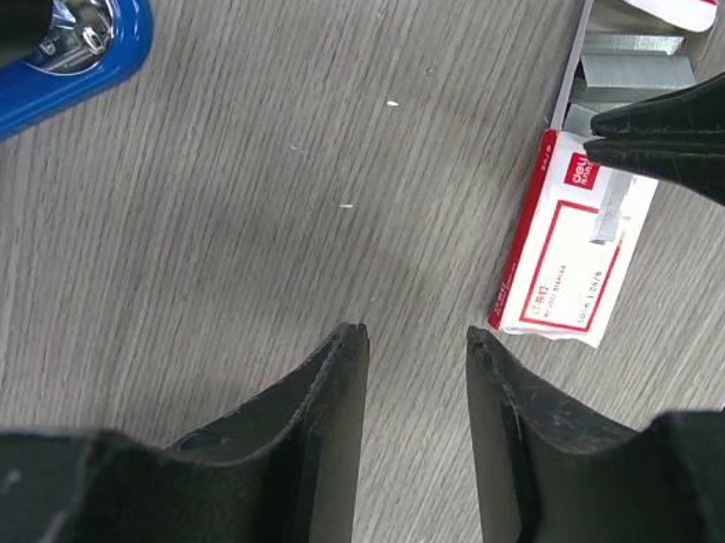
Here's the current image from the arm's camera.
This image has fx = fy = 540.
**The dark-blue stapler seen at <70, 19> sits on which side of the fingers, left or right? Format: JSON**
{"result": "left"}

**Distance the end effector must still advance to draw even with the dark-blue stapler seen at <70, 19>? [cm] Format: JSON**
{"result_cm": 5.5}

